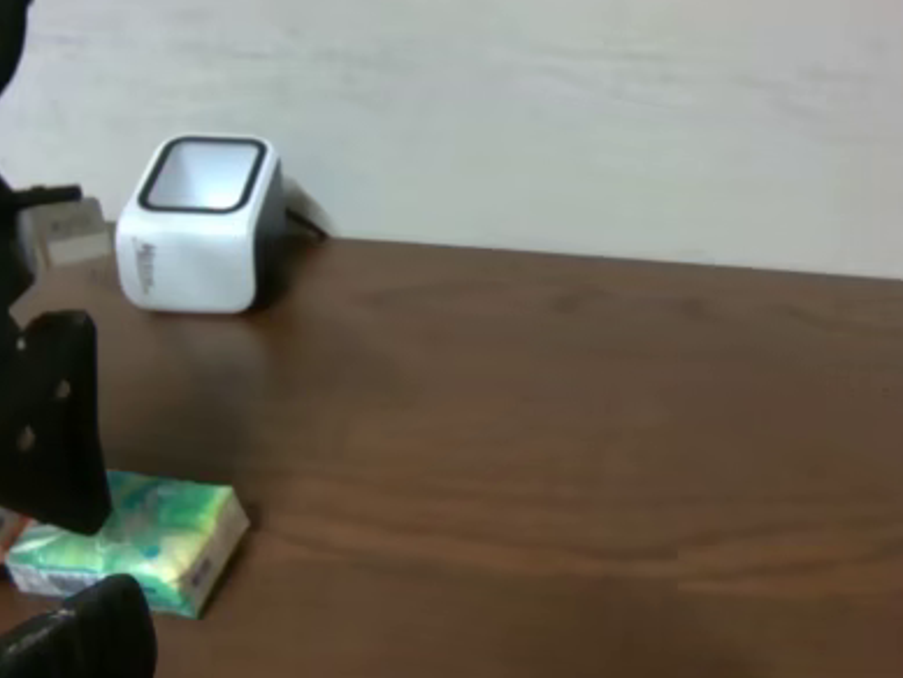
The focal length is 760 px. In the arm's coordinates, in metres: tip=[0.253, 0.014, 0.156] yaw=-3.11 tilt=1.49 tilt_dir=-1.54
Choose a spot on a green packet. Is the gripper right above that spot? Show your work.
Green packet: pixel (165, 542)
Where the gripper would land: below the picture
Offset right in the picture ≈ -0.130 m
Offset up in the picture ≈ 0.146 m
Picture right, in the arm's axes = (cos(yaw), sin(yaw)) = (cos(-3.11), sin(-3.11)) = (-1.000, -0.032)
Picture up, in the arm's axes = (-sin(yaw), cos(yaw)) = (0.032, -1.000)
Move = offset right × picture right + offset up × picture up = -0.130 × (-1.000, -0.032) + 0.146 × (0.032, -1.000) = (0.135, -0.142) m
Goal = tip + move = (0.253, 0.014) + (0.135, -0.142) = (0.388, -0.128) m
Distance to move = √(0.135² + (-0.142)²) = 0.196 m
Lined up (within 0.02 m)? 0.196 ≥ 0.02, so no
